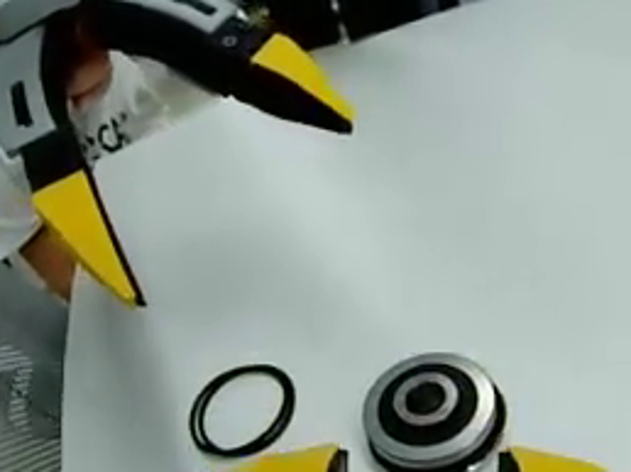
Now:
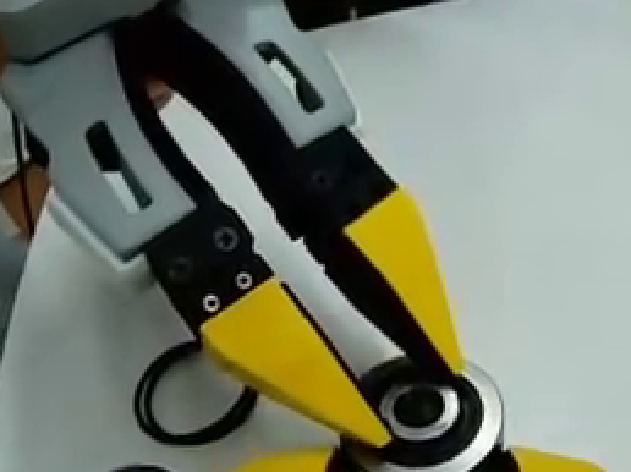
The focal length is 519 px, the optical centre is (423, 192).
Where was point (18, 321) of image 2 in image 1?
[72, 365]
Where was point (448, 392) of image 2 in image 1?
[447, 382]
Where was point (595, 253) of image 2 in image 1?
[578, 244]
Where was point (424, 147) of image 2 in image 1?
[418, 165]
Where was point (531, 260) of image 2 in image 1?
[521, 257]
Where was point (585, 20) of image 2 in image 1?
[561, 17]
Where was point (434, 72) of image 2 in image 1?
[421, 89]
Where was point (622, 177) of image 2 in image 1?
[600, 170]
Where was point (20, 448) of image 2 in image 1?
out of view
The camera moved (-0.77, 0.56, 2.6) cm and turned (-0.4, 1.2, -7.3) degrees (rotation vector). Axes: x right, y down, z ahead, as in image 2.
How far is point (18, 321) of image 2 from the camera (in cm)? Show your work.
In image 1: (72, 365)
Lens distortion: too large to triangulate
Depth ≈ 17.7 cm
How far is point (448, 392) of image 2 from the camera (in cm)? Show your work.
In image 1: (447, 382)
Lens distortion: too large to triangulate
Depth ≈ 12.1 cm
